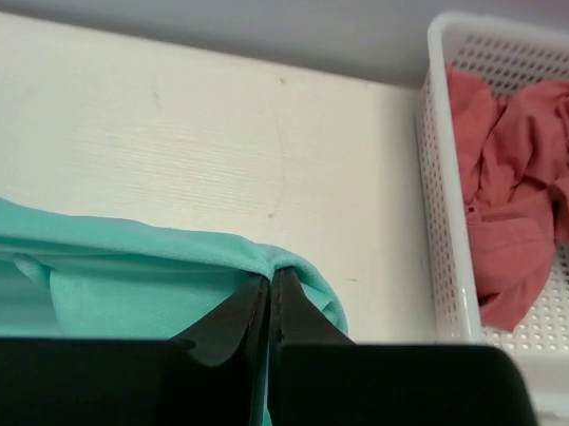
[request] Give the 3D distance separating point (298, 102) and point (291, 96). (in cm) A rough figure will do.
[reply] 1cm
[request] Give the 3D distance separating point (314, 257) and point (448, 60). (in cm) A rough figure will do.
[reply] 24cm
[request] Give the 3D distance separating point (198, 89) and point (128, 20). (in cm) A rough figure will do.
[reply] 10cm
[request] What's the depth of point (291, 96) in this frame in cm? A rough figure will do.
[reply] 44cm
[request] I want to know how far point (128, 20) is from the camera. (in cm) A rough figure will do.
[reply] 42cm
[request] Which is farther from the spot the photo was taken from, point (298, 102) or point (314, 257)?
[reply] point (298, 102)
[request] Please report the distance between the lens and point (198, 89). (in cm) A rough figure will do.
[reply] 42cm
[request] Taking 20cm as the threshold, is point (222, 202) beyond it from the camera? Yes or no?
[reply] yes
